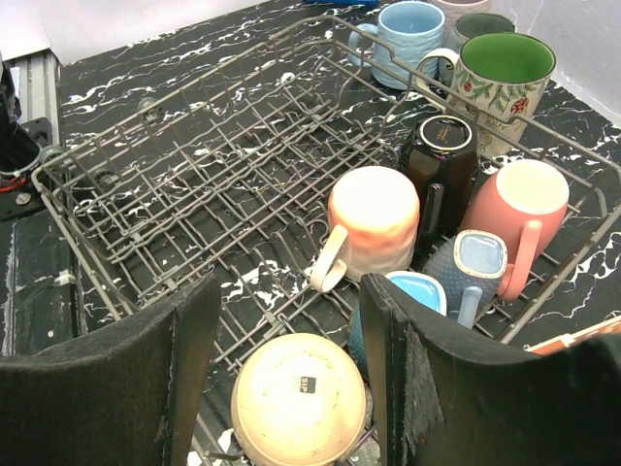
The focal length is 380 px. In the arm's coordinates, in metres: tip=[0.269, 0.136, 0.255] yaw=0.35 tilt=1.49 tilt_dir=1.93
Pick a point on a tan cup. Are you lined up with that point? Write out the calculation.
Tan cup: pixel (374, 206)
Spot straight below the gripper: (312, 375)
Error right in the image ≈ 0.057 m
Error up in the image ≈ 0.141 m
Image right, in the arm's axes = (cos(yaw), sin(yaw)) = (cos(0.35), sin(0.35)) = (0.939, 0.343)
Image up, in the arm's axes = (-sin(yaw), cos(yaw)) = (-0.343, 0.939)
Move = error right · image right + error up · image up = 0.057 · (0.939, 0.343) + 0.141 · (-0.343, 0.939) = (0.005, 0.152) m
Goal = tip + move = (0.269, 0.136) + (0.005, 0.152) = (0.274, 0.288) m
Length of the move = √(0.005² + 0.152²) = 0.152 m
Lined up (within 0.02 m)? 0.152 ≥ 0.02, so no
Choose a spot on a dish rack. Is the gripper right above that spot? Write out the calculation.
Dish rack: pixel (214, 180)
Spot straight below the gripper: (312, 375)
Error right in the image ≈ -0.131 m
Error up in the image ≈ 0.282 m
Image right, in the arm's axes = (cos(yaw), sin(yaw)) = (cos(0.35), sin(0.35)) = (0.939, 0.343)
Image up, in the arm's axes = (-sin(yaw), cos(yaw)) = (-0.343, 0.939)
Move = error right · image right + error up · image up = -0.131 · (0.939, 0.343) + 0.282 · (-0.343, 0.939) = (-0.220, 0.220) m
Goal = tip + move = (0.269, 0.136) + (-0.220, 0.220) = (0.049, 0.356) m
Length of the move = √((-0.220)² + 0.220²) = 0.311 m
Lined up (within 0.02 m)? 0.311 ≥ 0.02, so no
